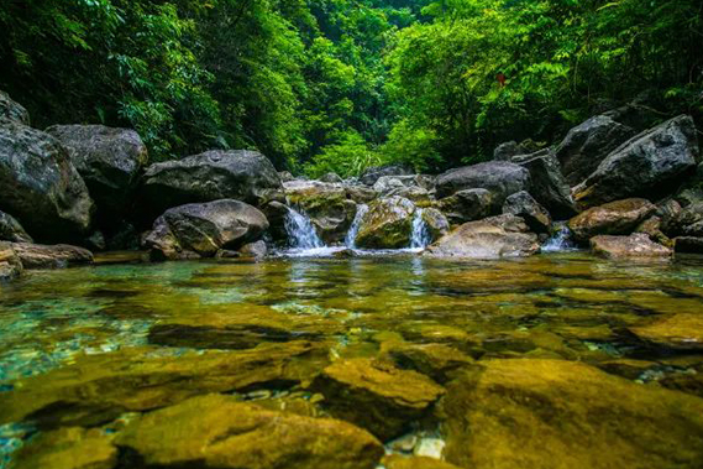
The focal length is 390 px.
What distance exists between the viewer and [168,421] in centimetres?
112

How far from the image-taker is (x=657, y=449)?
98cm

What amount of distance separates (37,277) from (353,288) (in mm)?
3409

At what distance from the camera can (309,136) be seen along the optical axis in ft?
89.0

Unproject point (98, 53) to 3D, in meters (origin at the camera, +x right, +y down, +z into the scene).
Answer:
(-4.91, -3.50, 7.55)

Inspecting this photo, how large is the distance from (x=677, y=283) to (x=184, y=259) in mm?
6377

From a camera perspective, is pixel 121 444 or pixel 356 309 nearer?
pixel 121 444

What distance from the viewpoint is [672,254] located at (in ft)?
18.8

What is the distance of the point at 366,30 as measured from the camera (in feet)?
105

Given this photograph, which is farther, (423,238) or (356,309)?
(423,238)

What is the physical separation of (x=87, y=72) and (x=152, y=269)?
5.32 meters

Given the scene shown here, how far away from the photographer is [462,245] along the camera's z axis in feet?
23.0

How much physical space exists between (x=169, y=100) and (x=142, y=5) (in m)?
2.84

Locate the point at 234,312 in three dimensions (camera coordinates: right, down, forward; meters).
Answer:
(-0.78, 0.52, 2.58)

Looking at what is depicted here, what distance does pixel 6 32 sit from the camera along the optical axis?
622cm

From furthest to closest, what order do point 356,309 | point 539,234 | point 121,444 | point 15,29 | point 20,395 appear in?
point 539,234 > point 15,29 > point 356,309 > point 20,395 > point 121,444

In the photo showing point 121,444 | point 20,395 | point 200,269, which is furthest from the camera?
point 200,269

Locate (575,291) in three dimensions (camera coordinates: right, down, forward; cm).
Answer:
(184, 47, 323)

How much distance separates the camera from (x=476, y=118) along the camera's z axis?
14878 millimetres

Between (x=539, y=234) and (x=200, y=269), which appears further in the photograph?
(x=539, y=234)

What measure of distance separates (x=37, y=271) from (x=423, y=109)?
1386 cm

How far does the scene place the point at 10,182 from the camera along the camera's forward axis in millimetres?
5194

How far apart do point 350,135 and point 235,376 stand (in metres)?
22.6
